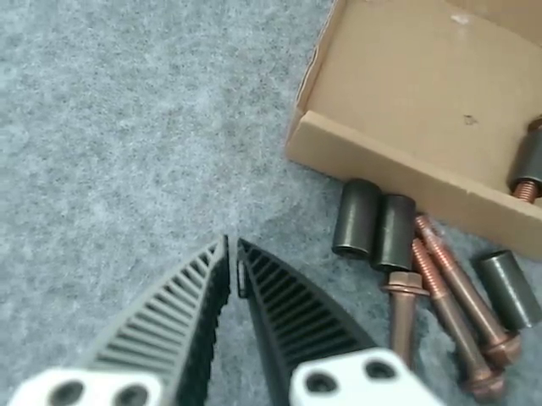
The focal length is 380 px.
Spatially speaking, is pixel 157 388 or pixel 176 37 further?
pixel 176 37

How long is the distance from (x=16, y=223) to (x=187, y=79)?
0.345 ft

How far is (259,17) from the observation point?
222 millimetres

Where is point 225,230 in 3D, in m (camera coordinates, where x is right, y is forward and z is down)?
(-0.021, 0.177, 0.012)

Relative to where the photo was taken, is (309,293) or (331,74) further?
(331,74)

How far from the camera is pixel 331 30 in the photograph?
0.655ft

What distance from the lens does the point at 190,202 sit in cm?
17.9

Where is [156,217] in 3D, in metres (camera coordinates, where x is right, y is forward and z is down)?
(-0.052, 0.174, 0.006)

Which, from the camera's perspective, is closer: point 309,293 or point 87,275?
point 309,293

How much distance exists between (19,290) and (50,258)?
17 millimetres

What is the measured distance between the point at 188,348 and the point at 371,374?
38mm

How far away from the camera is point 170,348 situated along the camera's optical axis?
3.30 inches

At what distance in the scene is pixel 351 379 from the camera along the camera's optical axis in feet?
0.236

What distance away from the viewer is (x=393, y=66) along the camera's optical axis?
221mm

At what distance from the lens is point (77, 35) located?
0.199 metres

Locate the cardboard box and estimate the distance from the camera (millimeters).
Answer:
[406,169], 159 millimeters

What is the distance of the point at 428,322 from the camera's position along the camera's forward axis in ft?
0.579

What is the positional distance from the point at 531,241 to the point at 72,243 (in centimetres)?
20.8
